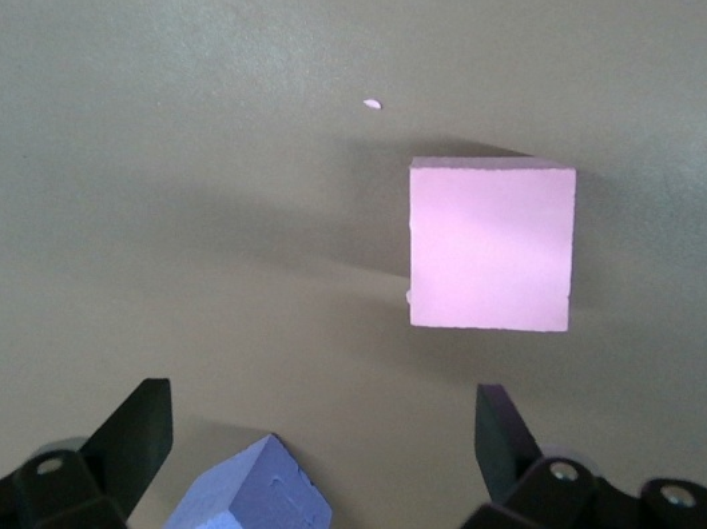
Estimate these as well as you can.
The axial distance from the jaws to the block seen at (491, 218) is 31 mm.
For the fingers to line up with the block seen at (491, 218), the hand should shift 59 mm right.
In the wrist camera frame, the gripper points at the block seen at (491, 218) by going up.
